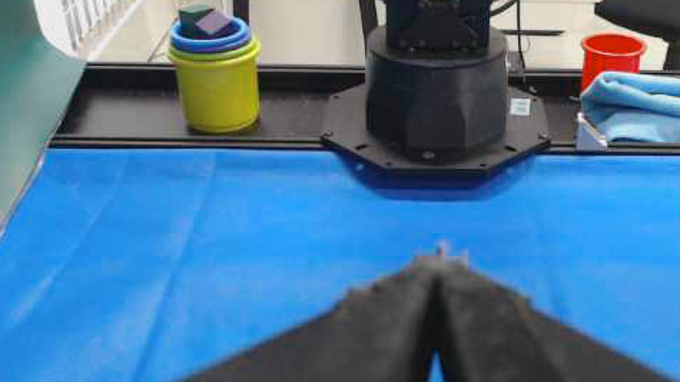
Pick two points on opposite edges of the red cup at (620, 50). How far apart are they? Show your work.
Physical size ≈ 6.2 cm
Endpoints: (583, 63), (644, 43)
Size in the image = √((644 − 583)² + (63 − 43)²) = 64 px
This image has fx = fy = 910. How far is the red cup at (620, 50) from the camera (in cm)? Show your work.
Depth = focal length × physical size / size in the image = 910 × 6.2 / 64 = 88.2 cm
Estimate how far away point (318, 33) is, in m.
1.78
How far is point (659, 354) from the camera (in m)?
0.57
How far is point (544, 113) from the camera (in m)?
0.88
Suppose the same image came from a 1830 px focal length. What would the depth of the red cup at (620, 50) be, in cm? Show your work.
Depth = focal length × physical size / size in the image = 1830 × 6.2 / 64 = 177.3 cm
